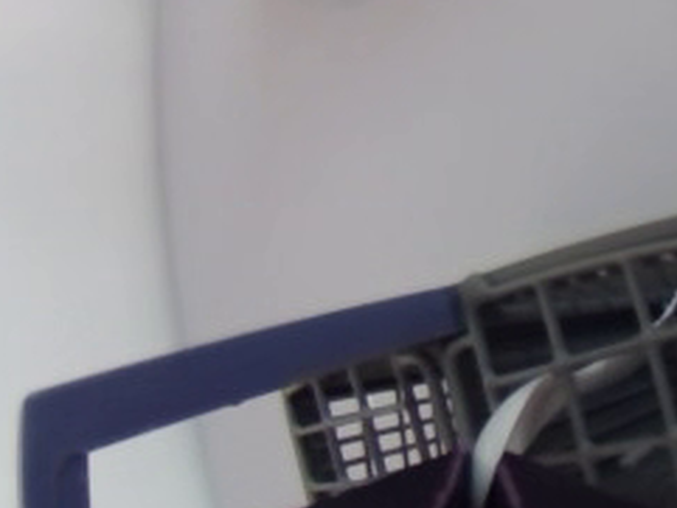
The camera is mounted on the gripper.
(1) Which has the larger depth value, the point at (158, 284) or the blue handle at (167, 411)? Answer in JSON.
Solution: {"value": "point at (158, 284)"}
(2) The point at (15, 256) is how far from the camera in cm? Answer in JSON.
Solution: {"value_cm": 53.8}
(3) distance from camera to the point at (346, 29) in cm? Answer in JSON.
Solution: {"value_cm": 36.6}
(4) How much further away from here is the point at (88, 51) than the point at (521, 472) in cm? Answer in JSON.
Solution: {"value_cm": 54.6}
